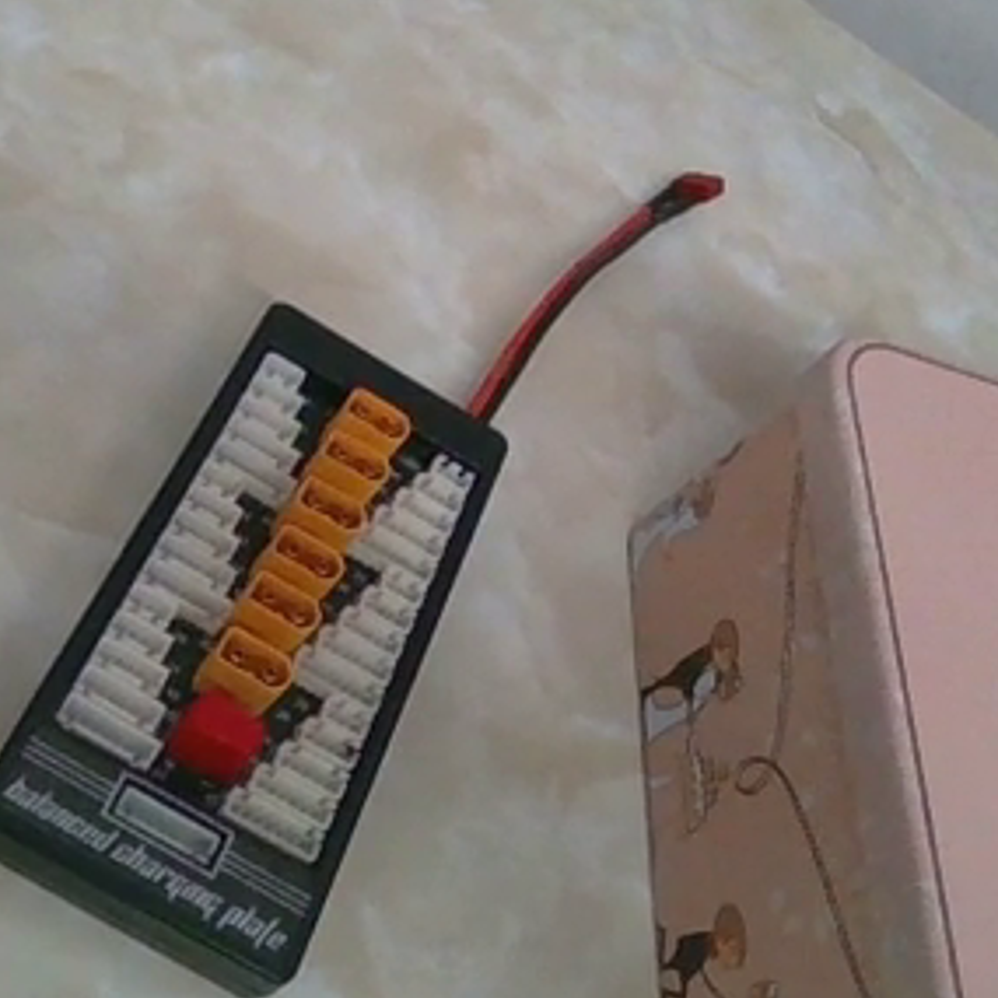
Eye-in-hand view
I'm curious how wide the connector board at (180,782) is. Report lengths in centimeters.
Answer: About 6.6 cm.
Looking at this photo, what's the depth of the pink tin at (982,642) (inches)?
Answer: Roughly 10.4 in.
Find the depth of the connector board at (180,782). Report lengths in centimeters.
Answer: Roughly 26.5 cm.
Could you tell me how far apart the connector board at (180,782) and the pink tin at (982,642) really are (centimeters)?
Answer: The distance is about 15.8 cm.
